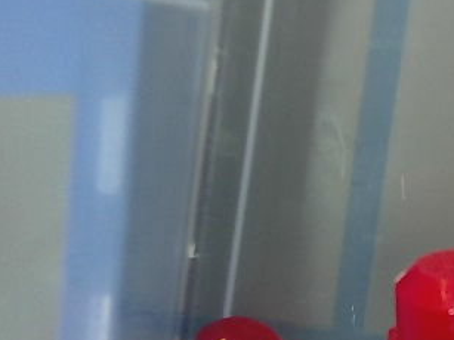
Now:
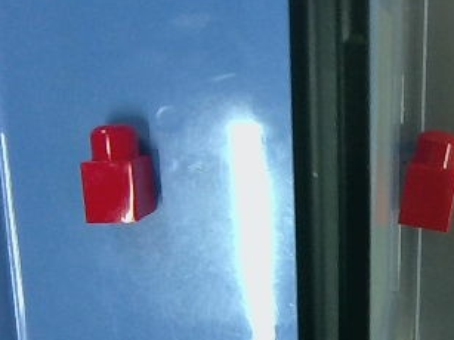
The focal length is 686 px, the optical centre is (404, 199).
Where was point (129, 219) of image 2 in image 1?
out of view
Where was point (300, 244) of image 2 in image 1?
out of view
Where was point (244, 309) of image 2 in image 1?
out of view
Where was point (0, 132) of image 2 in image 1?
out of view
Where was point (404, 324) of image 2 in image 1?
out of view
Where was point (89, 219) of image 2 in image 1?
out of view
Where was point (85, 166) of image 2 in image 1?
out of view
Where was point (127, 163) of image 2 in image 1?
out of view
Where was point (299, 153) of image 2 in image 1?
out of view
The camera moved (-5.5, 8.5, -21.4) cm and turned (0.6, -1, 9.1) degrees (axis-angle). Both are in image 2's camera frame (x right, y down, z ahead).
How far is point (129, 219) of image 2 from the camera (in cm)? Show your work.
Same point in image 1: out of view, so can't triangulate
Estimated depth ≈ 40.3 cm
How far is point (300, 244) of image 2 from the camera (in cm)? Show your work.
Same point in image 1: out of view, so can't triangulate
Estimated depth ≈ 25.7 cm
